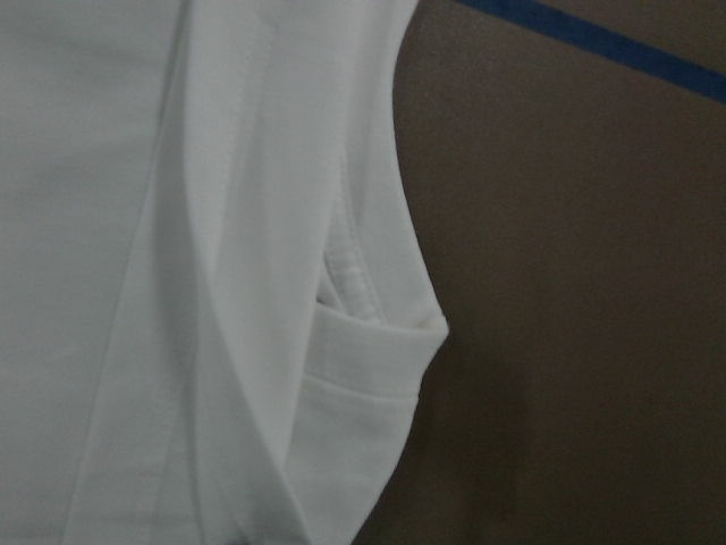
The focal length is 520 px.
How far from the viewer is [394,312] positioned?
0.155 m

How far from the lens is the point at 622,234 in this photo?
178mm

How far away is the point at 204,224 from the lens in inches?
5.69

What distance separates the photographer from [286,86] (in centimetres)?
15.1

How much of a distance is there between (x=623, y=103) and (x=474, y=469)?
13.3 cm

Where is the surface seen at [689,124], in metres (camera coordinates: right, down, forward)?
(0.116, -0.052, 0.187)

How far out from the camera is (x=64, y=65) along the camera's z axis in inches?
5.39

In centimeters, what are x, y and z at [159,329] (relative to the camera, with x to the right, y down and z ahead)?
(-5.5, 1.6, 14.1)

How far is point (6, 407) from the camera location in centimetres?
13.2

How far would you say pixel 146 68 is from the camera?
14.2cm

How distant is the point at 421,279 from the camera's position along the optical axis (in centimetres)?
15.8

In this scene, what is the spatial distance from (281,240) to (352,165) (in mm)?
31

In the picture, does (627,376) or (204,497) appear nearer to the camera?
(204,497)

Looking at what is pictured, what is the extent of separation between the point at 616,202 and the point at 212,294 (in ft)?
0.444

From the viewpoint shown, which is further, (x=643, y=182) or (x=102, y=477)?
(x=643, y=182)

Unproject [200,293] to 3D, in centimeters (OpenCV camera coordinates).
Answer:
(-4.5, 0.6, 14.4)

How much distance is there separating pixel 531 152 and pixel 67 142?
0.449ft

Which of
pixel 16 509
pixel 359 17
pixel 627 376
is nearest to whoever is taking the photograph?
pixel 16 509

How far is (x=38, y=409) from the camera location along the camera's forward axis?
0.134 m

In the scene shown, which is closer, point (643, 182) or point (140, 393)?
point (140, 393)

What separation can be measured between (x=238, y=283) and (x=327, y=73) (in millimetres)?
66

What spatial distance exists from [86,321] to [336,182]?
3.04 inches

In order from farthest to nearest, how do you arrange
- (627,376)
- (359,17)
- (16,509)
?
(627,376) → (359,17) → (16,509)
